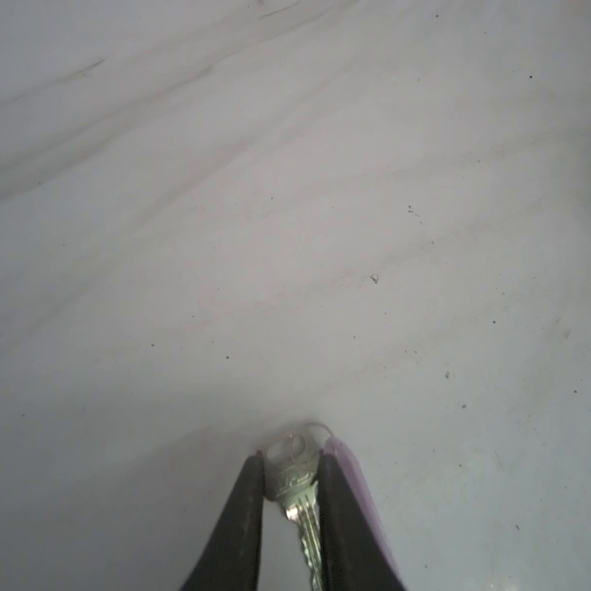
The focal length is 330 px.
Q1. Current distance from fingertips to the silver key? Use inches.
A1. 1.2 in

